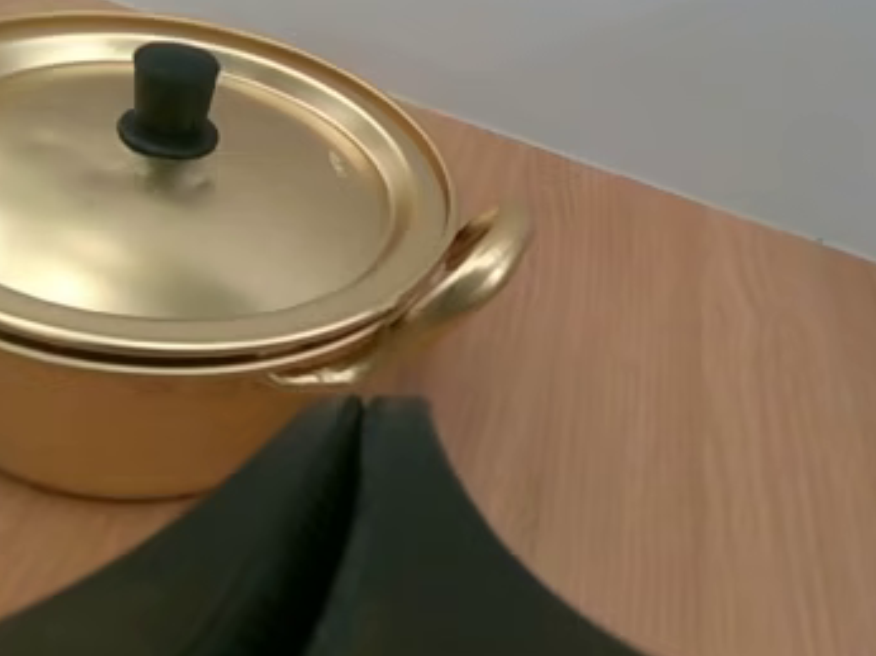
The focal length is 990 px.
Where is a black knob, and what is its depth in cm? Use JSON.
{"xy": [168, 125], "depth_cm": 26.8}
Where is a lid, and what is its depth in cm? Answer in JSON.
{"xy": [117, 183], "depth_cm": 25.9}
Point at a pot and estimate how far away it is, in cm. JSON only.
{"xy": [140, 234], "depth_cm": 24.8}
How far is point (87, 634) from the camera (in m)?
0.063
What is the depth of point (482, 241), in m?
0.252
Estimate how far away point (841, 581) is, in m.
0.309
